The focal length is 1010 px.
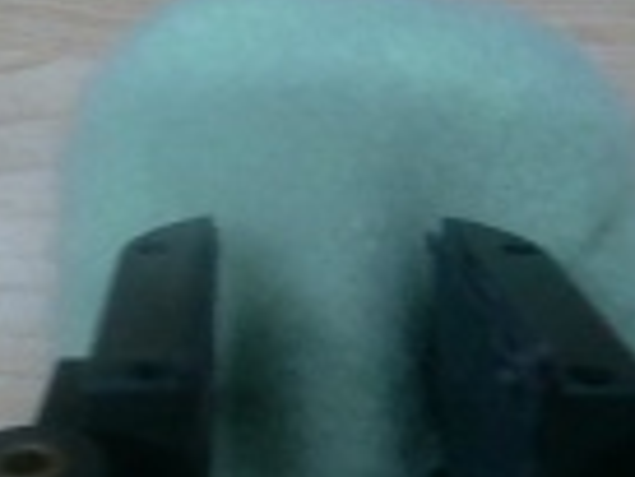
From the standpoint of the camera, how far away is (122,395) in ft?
0.235

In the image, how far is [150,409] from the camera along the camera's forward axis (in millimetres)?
72

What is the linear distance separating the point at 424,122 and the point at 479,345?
0.026 meters

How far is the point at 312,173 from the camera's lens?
101 millimetres

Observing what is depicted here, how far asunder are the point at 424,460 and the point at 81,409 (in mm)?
36

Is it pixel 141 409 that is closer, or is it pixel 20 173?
pixel 141 409

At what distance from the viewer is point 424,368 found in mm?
98

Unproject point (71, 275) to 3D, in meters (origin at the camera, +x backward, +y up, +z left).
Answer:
(-0.122, -0.005, 0.030)

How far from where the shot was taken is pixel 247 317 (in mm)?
100

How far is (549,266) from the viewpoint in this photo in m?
0.091

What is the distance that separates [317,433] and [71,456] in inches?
1.24

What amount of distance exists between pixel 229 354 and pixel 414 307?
0.74 inches

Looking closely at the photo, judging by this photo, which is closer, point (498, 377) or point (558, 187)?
point (498, 377)

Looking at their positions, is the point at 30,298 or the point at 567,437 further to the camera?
the point at 30,298

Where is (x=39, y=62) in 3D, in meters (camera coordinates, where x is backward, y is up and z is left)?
(-0.154, 0.027, 0.043)

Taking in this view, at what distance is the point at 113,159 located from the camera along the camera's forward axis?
11.6 cm

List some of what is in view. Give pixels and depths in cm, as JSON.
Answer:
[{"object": "pale green mitten", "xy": [336, 81], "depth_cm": 10.3}]

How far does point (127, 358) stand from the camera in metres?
0.075
